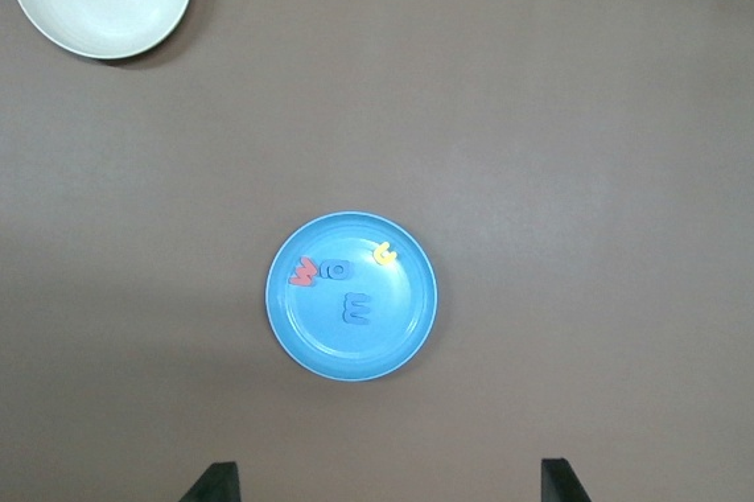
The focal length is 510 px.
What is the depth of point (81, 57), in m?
0.589
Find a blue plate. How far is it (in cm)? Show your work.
Pixel: (350, 279)
Edges: (266, 297), (436, 297)
Apparent size = 436 − 266 = 170 px
True size ≈ 19.7 cm
Depth = focal length × true size / apparent size = 510 × 19.7 / 170 = 59.1 cm
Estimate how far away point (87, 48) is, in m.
0.575
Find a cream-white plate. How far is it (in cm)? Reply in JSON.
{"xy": [98, 8], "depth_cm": 58.2}
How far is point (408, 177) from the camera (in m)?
0.611
